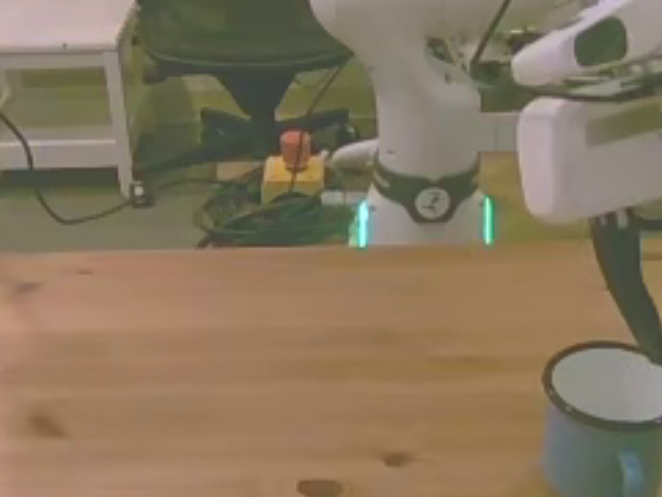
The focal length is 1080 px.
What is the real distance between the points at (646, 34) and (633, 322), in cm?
17.0
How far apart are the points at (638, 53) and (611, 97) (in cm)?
2.8
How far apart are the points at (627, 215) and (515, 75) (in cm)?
10.6
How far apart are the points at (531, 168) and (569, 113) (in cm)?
3.7
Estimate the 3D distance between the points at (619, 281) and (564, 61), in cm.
13.9
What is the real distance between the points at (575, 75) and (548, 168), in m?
0.05
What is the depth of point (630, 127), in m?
0.62
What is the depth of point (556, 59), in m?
0.60
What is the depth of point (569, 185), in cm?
61.9
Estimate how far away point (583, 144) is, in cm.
61.9
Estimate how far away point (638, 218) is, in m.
0.64
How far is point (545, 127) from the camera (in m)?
0.61
